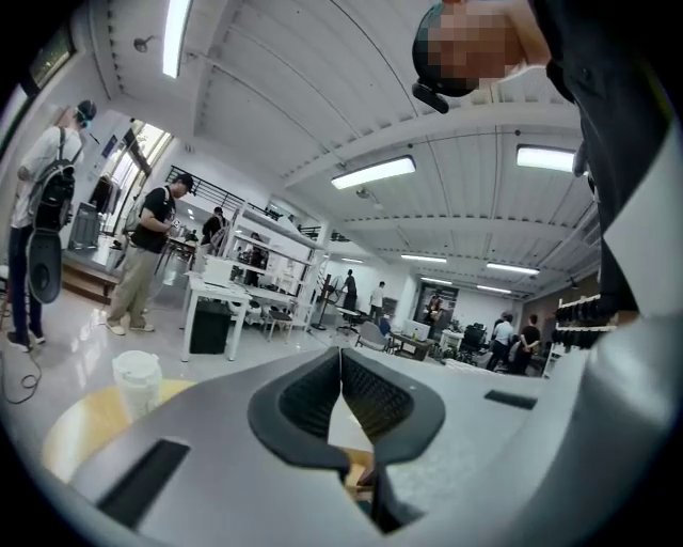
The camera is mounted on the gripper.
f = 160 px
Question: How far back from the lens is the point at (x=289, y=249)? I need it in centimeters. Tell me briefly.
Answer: The point at (x=289, y=249) has a depth from the camera of 636.6 centimeters.

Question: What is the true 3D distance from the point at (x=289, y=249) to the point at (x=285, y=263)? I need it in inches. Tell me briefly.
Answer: Straight-line distance, the point at (x=289, y=249) to the point at (x=285, y=263): 24.4 inches.

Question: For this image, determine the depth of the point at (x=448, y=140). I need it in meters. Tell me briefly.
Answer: From the lens, the point at (x=448, y=140) is about 1.253 meters away.

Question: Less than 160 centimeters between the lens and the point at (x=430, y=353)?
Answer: no

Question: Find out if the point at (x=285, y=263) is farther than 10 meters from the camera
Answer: no

